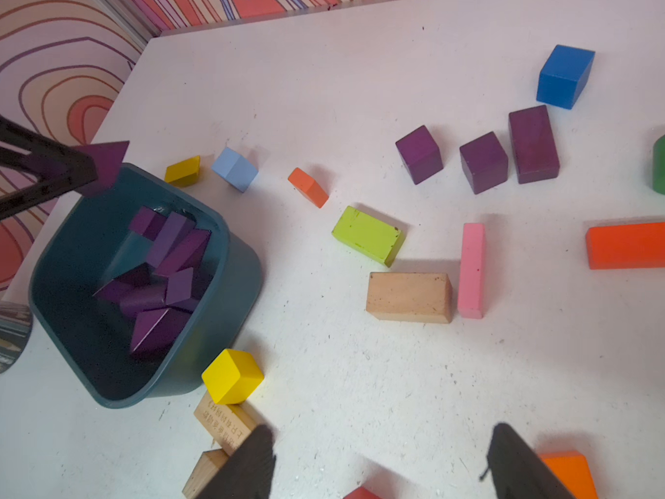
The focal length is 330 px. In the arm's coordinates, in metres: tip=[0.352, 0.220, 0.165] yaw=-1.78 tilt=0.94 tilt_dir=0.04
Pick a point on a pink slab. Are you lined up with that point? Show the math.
Pink slab: at (471, 268)
Spot straight below the gripper: (449, 430)
Error right in the picture ≈ 0.027 m
Error up in the picture ≈ 0.099 m
Picture right, in the arm's axes = (cos(yaw), sin(yaw)) = (cos(-1.78), sin(-1.78)) = (-0.208, -0.978)
Picture up, in the arm's axes = (-sin(yaw), cos(yaw)) = (0.978, -0.208)
Move = error right × picture right + error up × picture up = 0.027 × (-0.208, -0.978) + 0.099 × (0.978, -0.208) = (0.091, -0.047) m
New position = tip + move = (0.352, 0.220) + (0.091, -0.047) = (0.443, 0.173) m
Length of the move = √(0.091² + (-0.047)²) = 0.102 m
Lined up (within 0.02 m)? 0.102 ≥ 0.02, so no
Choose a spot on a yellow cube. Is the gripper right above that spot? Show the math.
Yellow cube: at (231, 375)
Spot straight below the gripper: (449, 430)
Error right in the picture ≈ -0.170 m
Error up in the picture ≈ 0.034 m
Picture right, in the arm's axes = (cos(yaw), sin(yaw)) = (cos(-1.78), sin(-1.78)) = (-0.208, -0.978)
Picture up, in the arm's axes = (-sin(yaw), cos(yaw)) = (0.978, -0.208)
Move = error right × picture right + error up × picture up = -0.170 × (-0.208, -0.978) + 0.034 × (0.978, -0.208) = (0.069, 0.159) m
New position = tip + move = (0.352, 0.220) + (0.069, 0.159) = (0.421, 0.379) m
Length of the move = √(0.069² + 0.159²) = 0.173 m
Lined up (within 0.02 m)? 0.173 ≥ 0.02, so no
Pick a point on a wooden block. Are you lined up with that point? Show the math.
Wooden block: at (409, 295)
Spot straight below the gripper: (449, 430)
Error right in the picture ≈ -0.019 m
Error up in the picture ≈ 0.083 m
Picture right, in the arm's axes = (cos(yaw), sin(yaw)) = (cos(-1.78), sin(-1.78)) = (-0.208, -0.978)
Picture up, in the arm's axes = (-sin(yaw), cos(yaw)) = (0.978, -0.208)
Move = error right × picture right + error up × picture up = -0.019 × (-0.208, -0.978) + 0.083 × (0.978, -0.208) = (0.085, 0.001) m
New position = tip + move = (0.352, 0.220) + (0.085, 0.001) = (0.437, 0.221) m
Length of the move = √(0.085² + 0.001²) = 0.085 m
Lined up (within 0.02 m)? 0.085 ≥ 0.02, so no
